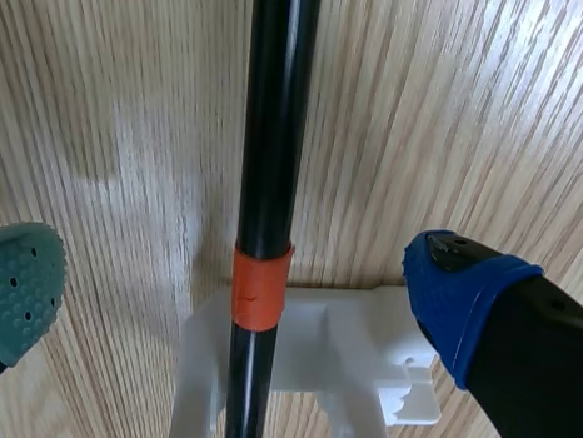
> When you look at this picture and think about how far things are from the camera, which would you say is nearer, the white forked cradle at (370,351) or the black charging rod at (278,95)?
black charging rod
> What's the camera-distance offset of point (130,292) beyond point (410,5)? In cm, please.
5.4
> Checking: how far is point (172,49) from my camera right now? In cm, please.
10.9
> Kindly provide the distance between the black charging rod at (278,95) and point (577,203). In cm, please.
9.8
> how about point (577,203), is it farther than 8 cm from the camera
yep
